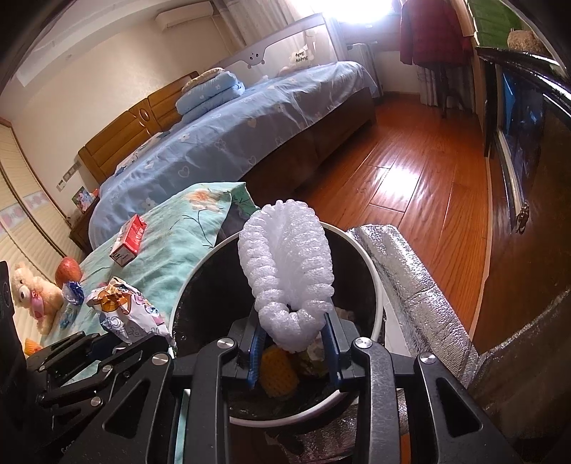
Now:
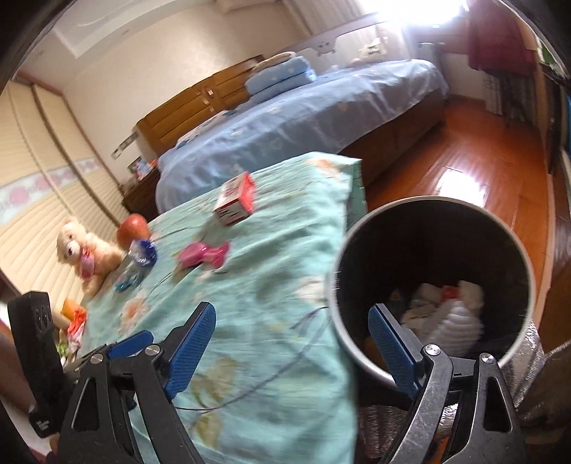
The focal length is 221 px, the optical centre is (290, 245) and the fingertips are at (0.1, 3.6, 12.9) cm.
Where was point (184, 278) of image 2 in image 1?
[95, 315]
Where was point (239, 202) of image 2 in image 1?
[125, 246]
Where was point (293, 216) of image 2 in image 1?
[158, 256]
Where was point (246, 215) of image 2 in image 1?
[134, 256]
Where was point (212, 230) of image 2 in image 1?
[114, 271]
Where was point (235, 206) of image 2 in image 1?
[123, 250]
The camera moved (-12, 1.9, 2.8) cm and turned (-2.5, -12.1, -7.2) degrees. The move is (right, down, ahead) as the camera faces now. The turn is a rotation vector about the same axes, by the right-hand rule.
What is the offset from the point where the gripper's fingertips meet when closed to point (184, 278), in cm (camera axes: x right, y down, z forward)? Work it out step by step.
Match in image 1: (95, 315)
Lens distortion: too large to triangulate
Depth by eye ≈ 26.3 cm
Right of the camera ≈ -13.8 cm
Down from the camera ≈ 4.3 cm
From the fingertips = (right, down, depth) − fingertips = (-13.8, 4.3, 26.3) − (0.1, 3.6, 12.9) = (-13.9, 0.7, 13.4) cm
Between the fingers? no
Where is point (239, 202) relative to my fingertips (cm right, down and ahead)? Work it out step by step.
Match in image 1: (125, 246)
Lens distortion: too large to triangulate
Depth by eye ≈ 28.7 cm
Right of the camera ≈ -6.8 cm
Down from the camera ≈ -5.8 cm
From the fingertips = (right, down, depth) − fingertips = (-6.8, -5.8, 28.7) − (0.1, 3.6, 12.9) = (-6.9, -9.4, 15.8) cm
Between the fingers? no
